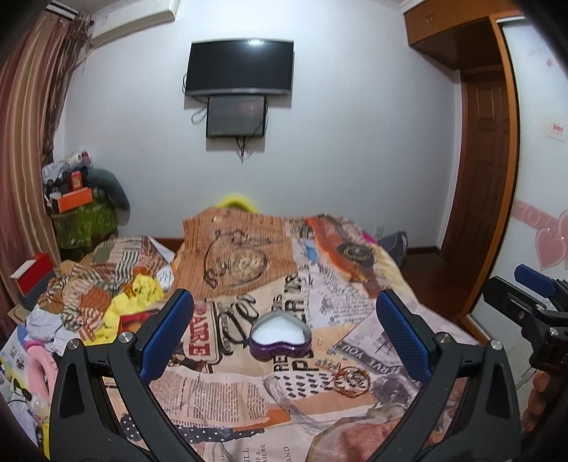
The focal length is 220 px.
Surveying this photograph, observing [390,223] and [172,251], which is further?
[390,223]

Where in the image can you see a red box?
[32,279]

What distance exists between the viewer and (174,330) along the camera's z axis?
0.278 ft

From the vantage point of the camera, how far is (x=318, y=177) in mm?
1582

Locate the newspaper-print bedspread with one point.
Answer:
(220, 395)

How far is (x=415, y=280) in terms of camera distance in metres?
1.57

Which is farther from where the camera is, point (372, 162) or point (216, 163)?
point (372, 162)

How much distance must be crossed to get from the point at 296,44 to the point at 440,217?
6.922 ft

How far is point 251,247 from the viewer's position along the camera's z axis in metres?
0.75

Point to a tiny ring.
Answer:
[320,342]

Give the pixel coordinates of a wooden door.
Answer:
[486, 171]

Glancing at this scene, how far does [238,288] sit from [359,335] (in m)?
0.39

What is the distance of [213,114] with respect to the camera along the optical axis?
124.7cm

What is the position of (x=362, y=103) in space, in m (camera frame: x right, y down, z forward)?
(0.601, -0.961, 1.406)

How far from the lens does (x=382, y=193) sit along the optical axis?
169.9 cm

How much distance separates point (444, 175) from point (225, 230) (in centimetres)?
213.1

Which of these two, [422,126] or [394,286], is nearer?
[394,286]

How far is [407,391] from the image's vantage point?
0.21 metres

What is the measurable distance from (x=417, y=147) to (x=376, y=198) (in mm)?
626

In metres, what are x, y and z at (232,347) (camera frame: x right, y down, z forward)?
(-0.094, 0.213, 0.346)

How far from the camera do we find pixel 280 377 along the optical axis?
266mm

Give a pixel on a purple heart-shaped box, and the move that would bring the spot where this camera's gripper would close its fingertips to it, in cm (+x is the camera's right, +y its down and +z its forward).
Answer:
(280, 338), offset (-0.6, 14.7, 20.1)
